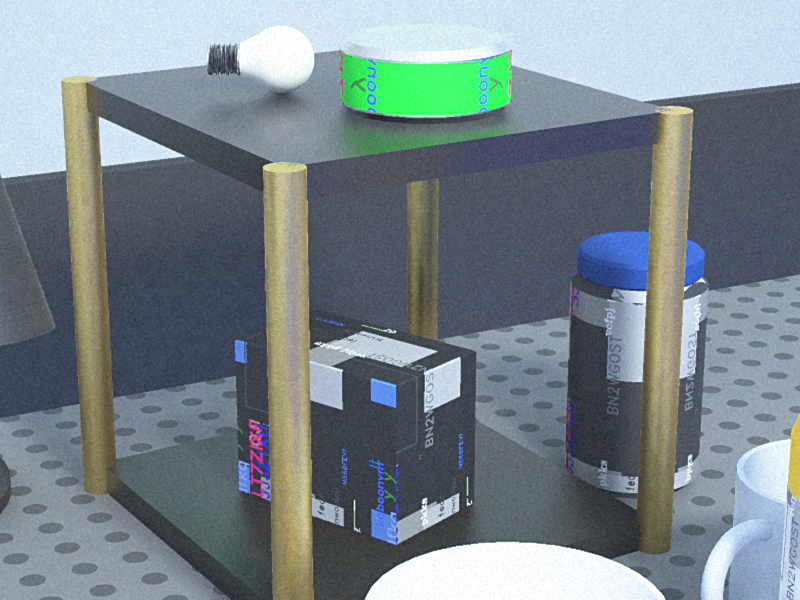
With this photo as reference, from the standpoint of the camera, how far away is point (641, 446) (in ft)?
3.17

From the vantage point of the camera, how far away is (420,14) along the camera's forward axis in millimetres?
3795

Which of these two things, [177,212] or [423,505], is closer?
[423,505]

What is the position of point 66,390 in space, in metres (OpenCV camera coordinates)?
(-0.245, 0.067, 1.358)

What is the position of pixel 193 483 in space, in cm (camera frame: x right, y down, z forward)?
(-11.5, 10.2, 102.9)

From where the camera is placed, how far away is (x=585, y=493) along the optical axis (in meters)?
1.02

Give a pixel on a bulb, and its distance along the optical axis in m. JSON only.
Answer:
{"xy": [266, 59], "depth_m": 0.934}

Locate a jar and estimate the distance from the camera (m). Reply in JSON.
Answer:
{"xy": [619, 362], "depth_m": 1.019}

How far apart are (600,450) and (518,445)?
60mm

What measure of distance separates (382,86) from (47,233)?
50.3cm

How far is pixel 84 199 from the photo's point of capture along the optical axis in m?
1.00

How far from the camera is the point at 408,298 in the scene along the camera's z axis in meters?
1.15

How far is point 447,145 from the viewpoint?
0.85 meters

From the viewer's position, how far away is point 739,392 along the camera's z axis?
1208 mm

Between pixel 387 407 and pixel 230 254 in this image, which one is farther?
pixel 230 254

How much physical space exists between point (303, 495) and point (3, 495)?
0.25 meters

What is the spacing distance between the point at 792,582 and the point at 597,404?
0.27 meters

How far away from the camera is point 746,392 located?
1.21 metres
